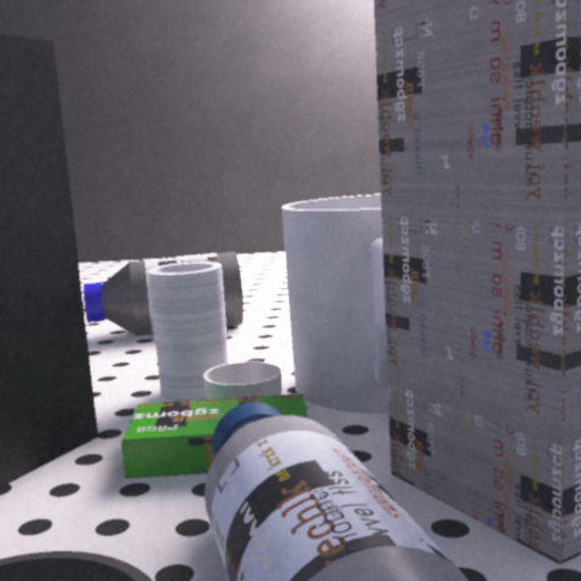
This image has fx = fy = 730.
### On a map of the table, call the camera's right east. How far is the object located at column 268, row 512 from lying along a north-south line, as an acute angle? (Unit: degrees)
15

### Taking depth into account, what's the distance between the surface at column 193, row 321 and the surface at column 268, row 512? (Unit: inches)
8.4

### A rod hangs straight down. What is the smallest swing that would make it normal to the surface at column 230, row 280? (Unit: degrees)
66

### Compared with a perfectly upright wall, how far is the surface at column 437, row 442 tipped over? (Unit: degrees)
0

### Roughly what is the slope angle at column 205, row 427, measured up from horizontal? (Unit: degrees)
0

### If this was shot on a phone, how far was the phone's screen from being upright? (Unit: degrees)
11

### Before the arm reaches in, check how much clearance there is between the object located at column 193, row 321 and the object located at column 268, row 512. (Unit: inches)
4.8

